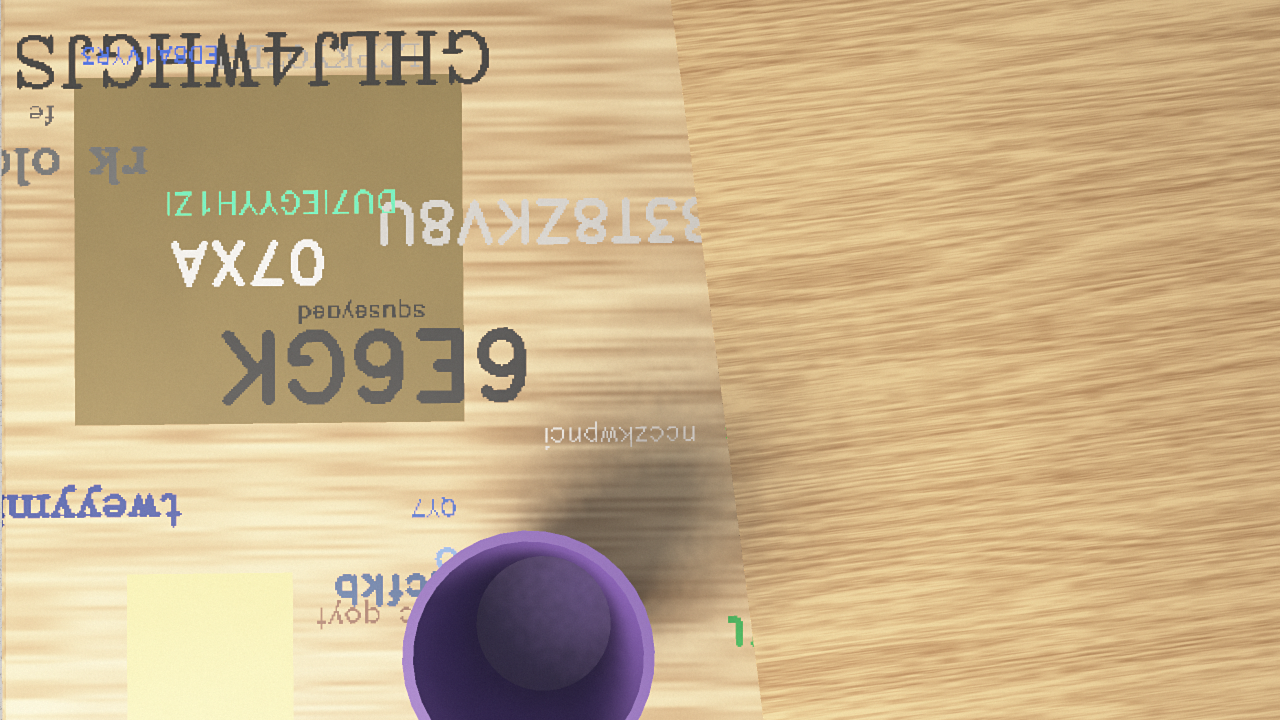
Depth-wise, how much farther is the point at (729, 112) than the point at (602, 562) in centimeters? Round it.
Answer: 8 centimeters
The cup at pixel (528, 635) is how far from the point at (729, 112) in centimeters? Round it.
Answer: 18 centimeters
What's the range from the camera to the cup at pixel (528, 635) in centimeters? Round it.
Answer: 55 centimeters
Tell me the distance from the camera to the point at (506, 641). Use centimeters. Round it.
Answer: 55 centimeters
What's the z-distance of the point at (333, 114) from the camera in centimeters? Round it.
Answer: 56 centimeters
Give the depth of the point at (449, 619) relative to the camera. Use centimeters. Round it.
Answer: 52 centimeters
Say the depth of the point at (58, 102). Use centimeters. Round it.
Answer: 56 centimeters
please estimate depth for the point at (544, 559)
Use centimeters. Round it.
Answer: 55 centimeters
